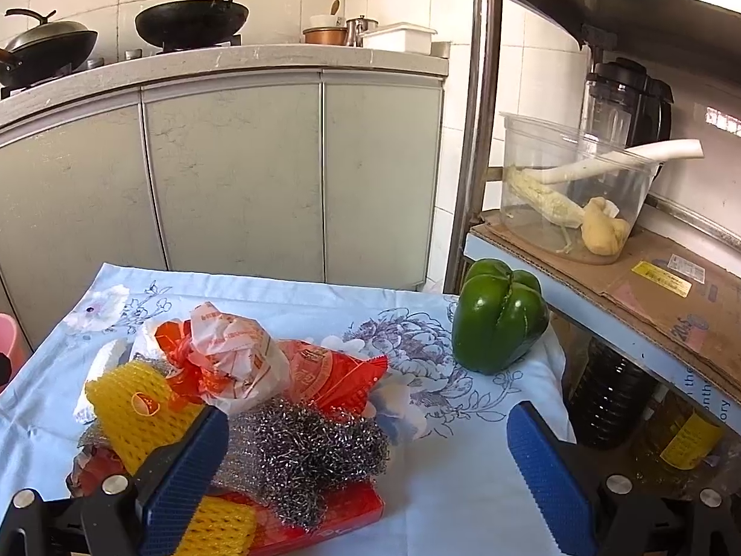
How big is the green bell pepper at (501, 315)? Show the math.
Real size ≈ 8.8 cm
Opposite edges: (484, 374), (515, 270)
Size in the image = √((515 − 484)² + (374 − 270)²) = 109 px
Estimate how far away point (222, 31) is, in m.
0.712
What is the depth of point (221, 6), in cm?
62.6
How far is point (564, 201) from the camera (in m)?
0.457
